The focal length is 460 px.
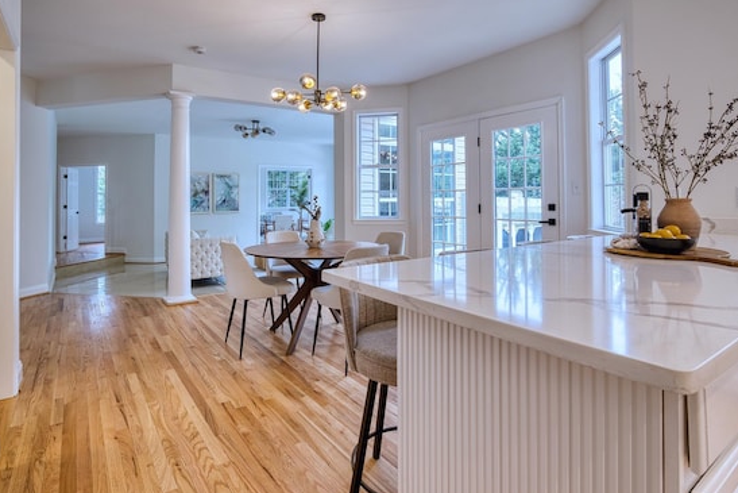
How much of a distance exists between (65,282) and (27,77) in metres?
2.91

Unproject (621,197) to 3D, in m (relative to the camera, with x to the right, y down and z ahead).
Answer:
(1.92, -0.37, 3.58)

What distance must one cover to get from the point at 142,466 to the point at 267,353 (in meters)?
1.58

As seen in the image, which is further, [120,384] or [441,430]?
[120,384]

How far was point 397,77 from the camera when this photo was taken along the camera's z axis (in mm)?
5433

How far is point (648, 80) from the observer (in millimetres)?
2940

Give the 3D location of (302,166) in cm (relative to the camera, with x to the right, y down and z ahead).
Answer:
(-154, -184, 1053)

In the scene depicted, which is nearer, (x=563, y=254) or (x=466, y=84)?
(x=563, y=254)

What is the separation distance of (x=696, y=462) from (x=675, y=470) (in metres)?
0.03

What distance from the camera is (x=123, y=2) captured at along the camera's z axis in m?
3.42

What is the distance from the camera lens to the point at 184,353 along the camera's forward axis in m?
3.38

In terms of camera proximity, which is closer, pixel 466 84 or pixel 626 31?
pixel 626 31

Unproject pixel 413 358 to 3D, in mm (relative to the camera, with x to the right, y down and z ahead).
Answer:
(105, 268, 1089)

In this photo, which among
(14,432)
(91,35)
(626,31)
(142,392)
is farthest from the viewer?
(91,35)

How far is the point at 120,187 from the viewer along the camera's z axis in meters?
9.00

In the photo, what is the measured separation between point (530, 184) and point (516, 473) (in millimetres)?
3986

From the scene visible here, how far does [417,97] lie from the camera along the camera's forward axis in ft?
18.4

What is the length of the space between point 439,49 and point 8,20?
3.46m

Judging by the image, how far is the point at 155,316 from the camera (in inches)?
179

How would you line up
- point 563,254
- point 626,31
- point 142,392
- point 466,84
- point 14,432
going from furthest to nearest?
point 466,84
point 626,31
point 142,392
point 14,432
point 563,254

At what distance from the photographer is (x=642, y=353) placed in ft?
1.89

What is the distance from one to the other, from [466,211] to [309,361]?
2.65 metres

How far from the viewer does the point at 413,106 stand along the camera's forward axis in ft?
18.5
